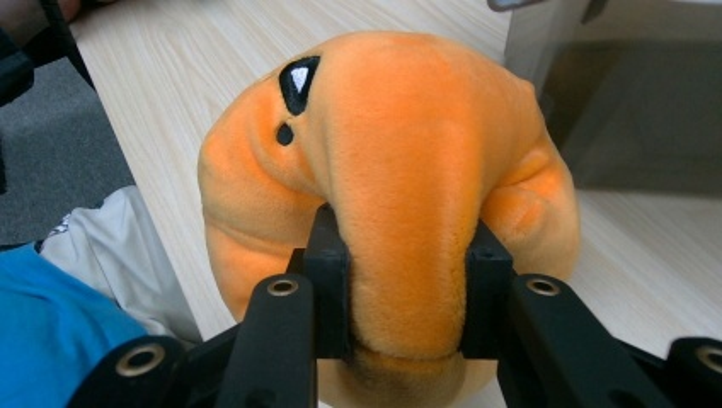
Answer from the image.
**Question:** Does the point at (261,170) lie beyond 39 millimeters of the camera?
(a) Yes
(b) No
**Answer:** a

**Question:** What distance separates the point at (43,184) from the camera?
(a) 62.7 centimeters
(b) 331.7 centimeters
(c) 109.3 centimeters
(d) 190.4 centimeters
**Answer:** c

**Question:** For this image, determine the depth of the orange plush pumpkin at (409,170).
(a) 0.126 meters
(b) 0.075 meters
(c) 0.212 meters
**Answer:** b

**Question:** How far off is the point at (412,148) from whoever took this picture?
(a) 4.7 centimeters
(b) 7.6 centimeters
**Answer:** b

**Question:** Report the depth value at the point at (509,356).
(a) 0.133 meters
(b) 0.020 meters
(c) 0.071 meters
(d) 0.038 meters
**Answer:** c

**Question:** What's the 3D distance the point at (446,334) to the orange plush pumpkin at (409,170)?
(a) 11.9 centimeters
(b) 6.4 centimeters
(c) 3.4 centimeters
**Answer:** c

